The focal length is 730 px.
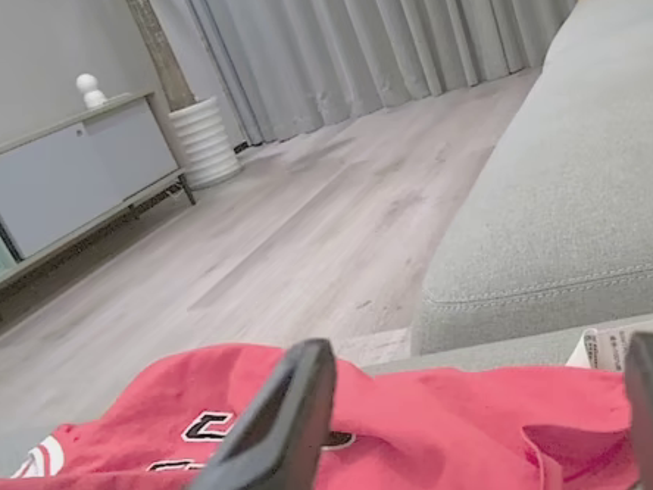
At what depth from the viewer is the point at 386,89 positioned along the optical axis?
3.83 meters

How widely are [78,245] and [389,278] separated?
2.00 m

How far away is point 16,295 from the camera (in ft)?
9.34

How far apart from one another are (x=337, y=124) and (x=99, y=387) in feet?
8.31

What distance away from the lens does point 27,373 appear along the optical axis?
1952 millimetres

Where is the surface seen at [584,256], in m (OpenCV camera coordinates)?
(0.200, 0.008, 0.543)

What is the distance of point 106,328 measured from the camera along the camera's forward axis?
206.7cm

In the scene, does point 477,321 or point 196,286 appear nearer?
point 477,321

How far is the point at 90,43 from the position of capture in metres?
3.40

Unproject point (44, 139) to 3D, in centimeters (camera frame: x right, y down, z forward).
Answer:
(-90.6, -34.0, 263.2)

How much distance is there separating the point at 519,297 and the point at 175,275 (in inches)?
72.55

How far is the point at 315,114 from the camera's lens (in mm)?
4044

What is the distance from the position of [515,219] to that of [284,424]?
571mm

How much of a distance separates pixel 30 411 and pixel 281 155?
213.8cm

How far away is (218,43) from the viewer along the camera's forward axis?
4071 mm

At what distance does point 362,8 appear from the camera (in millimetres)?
3725

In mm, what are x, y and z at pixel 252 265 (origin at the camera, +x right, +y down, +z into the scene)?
(-199, 61, 2097)

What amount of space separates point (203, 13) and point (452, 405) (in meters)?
4.02

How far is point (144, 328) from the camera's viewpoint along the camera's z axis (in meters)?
1.94
